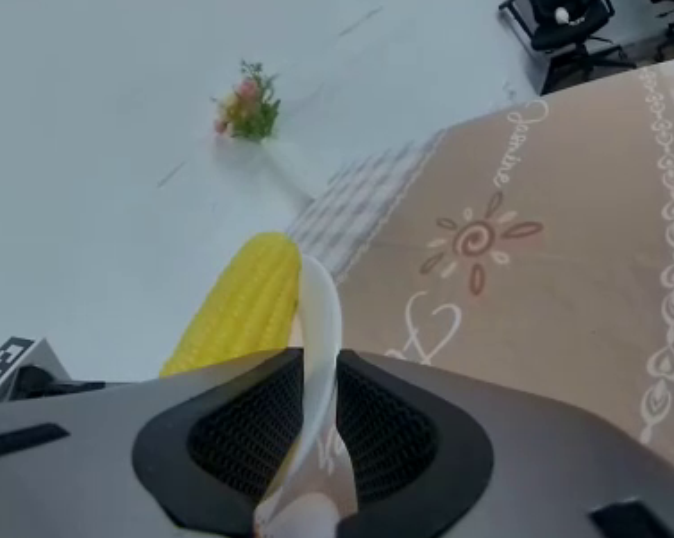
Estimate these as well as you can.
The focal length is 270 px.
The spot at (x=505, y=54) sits 43.6 inches from the camera.
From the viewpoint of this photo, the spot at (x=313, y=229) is 22.5 inches away.
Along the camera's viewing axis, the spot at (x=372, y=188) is 19.3 inches out.
